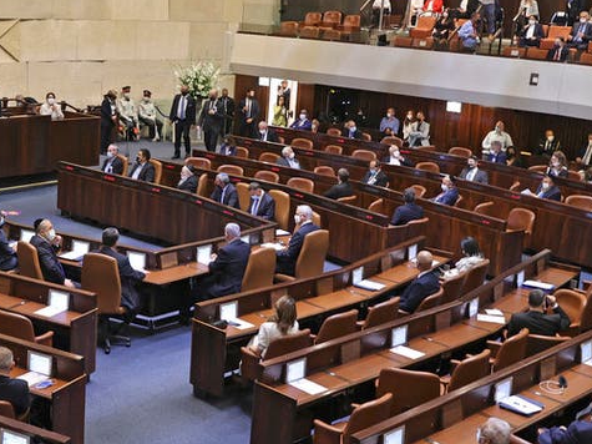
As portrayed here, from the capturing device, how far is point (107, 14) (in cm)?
2181

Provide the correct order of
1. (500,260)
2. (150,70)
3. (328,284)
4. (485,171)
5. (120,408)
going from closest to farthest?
(120,408) → (328,284) → (500,260) → (485,171) → (150,70)

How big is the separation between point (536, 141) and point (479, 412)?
47.1 ft

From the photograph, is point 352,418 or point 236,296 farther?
point 236,296

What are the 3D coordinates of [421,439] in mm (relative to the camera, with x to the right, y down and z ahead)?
(837, 1469, 7122)

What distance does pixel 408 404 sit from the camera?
7.78 metres

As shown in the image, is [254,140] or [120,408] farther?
[254,140]

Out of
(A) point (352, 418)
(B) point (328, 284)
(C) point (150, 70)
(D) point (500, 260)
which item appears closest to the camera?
(A) point (352, 418)

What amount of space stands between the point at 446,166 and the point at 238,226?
669cm

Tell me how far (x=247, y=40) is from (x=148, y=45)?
2.29 metres

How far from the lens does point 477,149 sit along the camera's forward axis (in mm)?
22031

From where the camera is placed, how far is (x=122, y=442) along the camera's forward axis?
8138 millimetres

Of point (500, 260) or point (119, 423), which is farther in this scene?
point (500, 260)

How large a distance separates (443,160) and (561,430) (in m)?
11.2

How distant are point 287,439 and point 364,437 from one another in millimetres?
1219

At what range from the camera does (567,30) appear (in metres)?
21.4

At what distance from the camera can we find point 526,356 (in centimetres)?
910

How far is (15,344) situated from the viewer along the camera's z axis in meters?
7.56

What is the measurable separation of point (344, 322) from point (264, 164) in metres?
7.83

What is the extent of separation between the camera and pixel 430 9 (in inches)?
922

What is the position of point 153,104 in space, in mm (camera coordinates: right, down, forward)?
(-3132, -2602, 22662)

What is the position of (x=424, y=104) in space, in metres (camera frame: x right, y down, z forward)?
(2.70, -2.52, 22.83)

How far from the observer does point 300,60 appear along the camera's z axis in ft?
74.0
